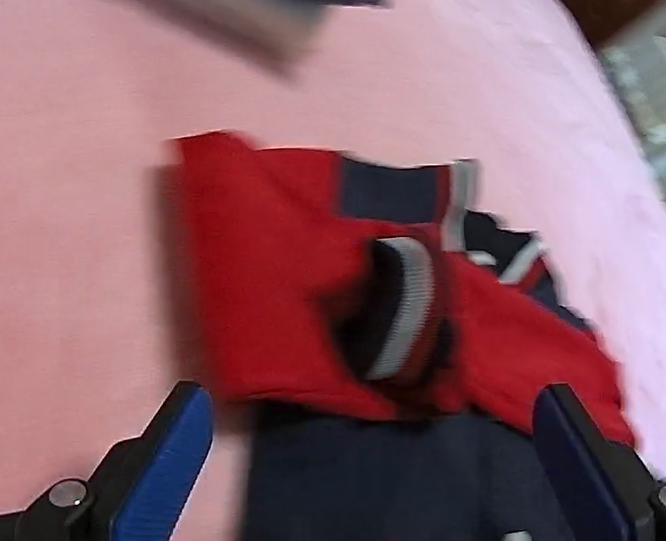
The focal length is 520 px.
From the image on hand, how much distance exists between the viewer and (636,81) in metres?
1.669

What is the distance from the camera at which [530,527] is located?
0.795 feet

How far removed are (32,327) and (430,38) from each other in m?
0.489

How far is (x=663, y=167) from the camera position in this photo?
140.5 centimetres

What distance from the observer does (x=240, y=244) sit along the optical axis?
0.662 feet

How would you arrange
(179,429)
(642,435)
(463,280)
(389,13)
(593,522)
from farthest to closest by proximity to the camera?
(389,13) → (642,435) → (463,280) → (179,429) → (593,522)

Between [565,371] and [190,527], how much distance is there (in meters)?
0.268

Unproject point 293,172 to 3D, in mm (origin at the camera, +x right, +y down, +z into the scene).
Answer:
(-20, -48, 253)

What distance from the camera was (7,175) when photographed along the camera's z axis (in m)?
0.170

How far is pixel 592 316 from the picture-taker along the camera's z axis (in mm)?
442

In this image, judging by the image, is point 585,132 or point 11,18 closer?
point 11,18

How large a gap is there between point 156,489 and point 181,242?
5.54 inches

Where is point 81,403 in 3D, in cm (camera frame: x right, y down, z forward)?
(-8.3, 4.4, 15.4)

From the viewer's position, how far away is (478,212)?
0.360 metres

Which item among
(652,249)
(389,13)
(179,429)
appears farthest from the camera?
(652,249)

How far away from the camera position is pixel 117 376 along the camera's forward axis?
6.59 inches

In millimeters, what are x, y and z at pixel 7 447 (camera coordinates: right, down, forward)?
(-100, 54, 130)

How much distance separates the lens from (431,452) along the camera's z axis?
231 mm

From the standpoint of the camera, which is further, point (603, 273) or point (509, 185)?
point (603, 273)

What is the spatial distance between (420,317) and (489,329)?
0.082 metres

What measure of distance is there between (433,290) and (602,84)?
3.932 ft

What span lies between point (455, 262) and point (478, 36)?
1.560 feet

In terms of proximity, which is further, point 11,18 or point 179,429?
point 11,18
